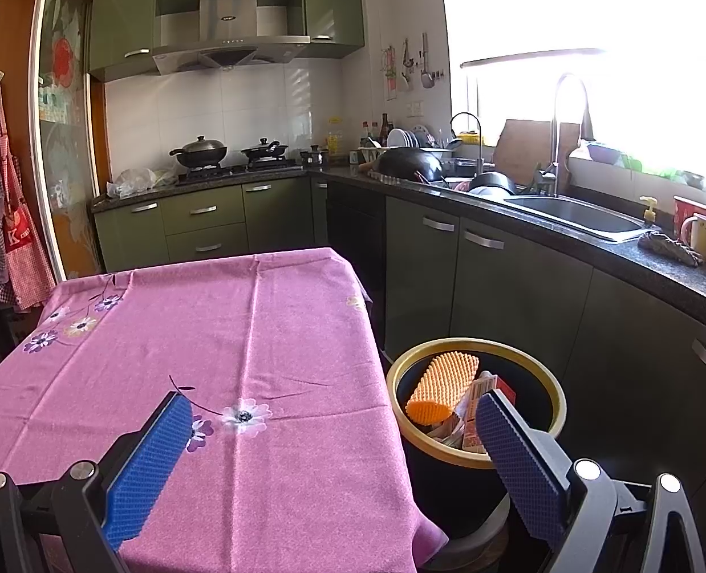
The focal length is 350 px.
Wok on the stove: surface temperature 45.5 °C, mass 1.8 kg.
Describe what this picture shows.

A two-jawed gripper with blue pads is in a kitchen with green cabinets, a table covered by a pink flowered cloth, and a black bin with a yellow rim holding some rubbish.

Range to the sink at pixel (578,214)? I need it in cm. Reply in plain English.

The sink at pixel (578,214) lies at roughly 90.3 cm from the camera.

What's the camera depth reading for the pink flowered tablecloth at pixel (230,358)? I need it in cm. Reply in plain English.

The z-distance from the camera to the pink flowered tablecloth at pixel (230,358) is 39.5 cm.

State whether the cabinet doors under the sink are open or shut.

The cabinet doors under the sink are shut.

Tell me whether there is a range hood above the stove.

Yes, there is.

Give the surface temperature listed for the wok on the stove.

45.5 °C

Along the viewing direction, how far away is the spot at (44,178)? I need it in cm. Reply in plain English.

The picture puts the spot at (44,178) at a depth of 99.3 cm.

